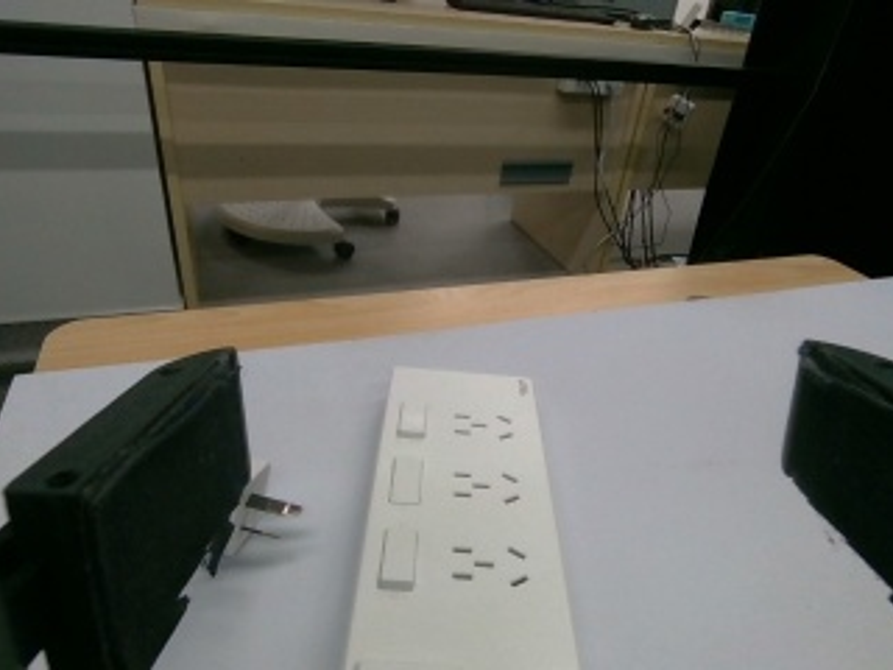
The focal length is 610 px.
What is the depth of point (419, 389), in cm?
34.4
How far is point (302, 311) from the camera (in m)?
0.49
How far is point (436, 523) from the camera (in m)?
0.27
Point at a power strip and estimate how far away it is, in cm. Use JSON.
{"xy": [461, 607], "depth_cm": 23.2}
